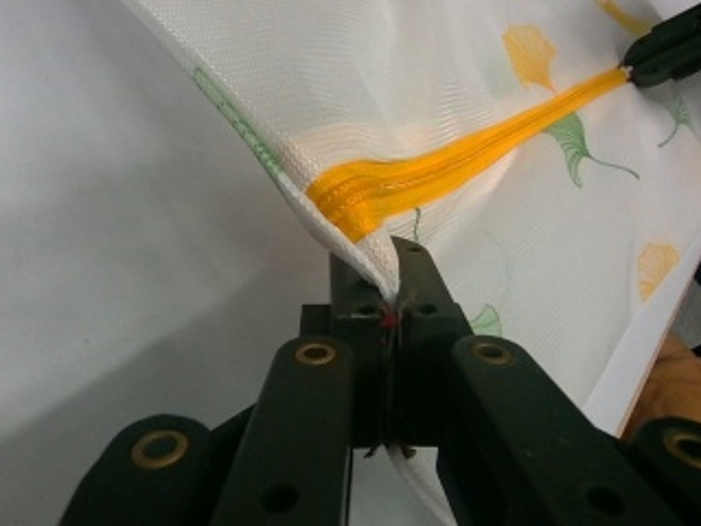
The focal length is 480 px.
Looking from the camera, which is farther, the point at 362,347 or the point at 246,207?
the point at 246,207

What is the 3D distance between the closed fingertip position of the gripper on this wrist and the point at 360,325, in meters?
0.035

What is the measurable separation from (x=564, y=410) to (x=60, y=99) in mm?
146

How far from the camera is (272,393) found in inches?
2.43

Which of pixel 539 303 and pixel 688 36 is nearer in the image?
pixel 539 303

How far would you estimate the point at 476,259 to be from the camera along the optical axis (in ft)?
0.609

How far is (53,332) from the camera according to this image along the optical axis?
11.6cm

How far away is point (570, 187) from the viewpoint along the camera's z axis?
230mm

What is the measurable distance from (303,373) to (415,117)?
14.2 centimetres

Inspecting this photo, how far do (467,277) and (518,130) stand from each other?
0.083 m

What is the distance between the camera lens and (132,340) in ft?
0.405

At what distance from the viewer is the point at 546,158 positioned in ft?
0.741

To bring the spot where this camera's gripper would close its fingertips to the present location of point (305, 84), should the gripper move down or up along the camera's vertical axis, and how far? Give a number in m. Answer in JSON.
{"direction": "up", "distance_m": 0.065}

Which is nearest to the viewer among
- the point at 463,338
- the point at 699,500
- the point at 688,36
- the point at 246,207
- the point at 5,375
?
the point at 699,500

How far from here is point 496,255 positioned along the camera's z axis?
191mm

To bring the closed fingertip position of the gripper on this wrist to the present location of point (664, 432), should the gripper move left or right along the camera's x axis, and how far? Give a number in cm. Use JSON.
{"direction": "right", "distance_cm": 3.2}

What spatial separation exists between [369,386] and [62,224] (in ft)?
0.318

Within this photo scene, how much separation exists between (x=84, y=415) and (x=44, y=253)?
1.69 inches

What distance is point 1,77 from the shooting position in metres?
0.125

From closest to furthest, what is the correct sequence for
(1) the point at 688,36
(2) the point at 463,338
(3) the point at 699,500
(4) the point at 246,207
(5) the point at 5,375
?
(3) the point at 699,500 → (2) the point at 463,338 → (5) the point at 5,375 → (4) the point at 246,207 → (1) the point at 688,36

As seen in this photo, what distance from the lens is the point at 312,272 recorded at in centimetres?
15.5

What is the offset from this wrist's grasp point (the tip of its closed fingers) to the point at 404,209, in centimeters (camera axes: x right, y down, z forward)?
(1.4, -2.6, 5.3)

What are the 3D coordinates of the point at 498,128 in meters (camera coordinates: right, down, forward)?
(0.065, -0.059, 0.211)

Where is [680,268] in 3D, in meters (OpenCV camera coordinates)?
(0.181, 0.003, 0.267)

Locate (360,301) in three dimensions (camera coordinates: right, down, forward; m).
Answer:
(0.002, 0.007, 0.086)

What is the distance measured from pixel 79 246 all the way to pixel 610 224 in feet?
0.762

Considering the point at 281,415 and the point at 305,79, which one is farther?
the point at 305,79
